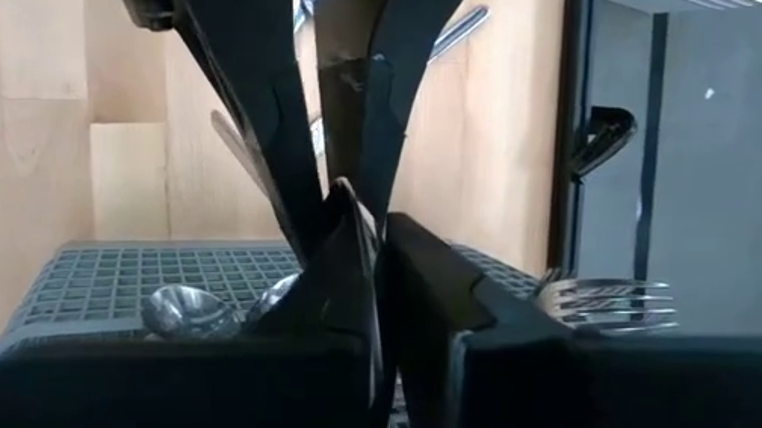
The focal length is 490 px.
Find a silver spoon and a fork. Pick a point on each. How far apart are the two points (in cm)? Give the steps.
Silver spoon: at (186, 313), depth ≈ 21.5 cm
Fork: at (604, 301), depth ≈ 25.3 cm
Gap in the image plane ≈ 20.6 cm
Depth gap = 25.3 - 21.5 = 3.8 cm
Total distance = √(gap in the image plane² + depth gap²) = √(20.6² + 3.8²) = 20.9 cm
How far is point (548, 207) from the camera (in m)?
0.450
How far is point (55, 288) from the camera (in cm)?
24.0
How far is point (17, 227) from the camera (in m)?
0.302
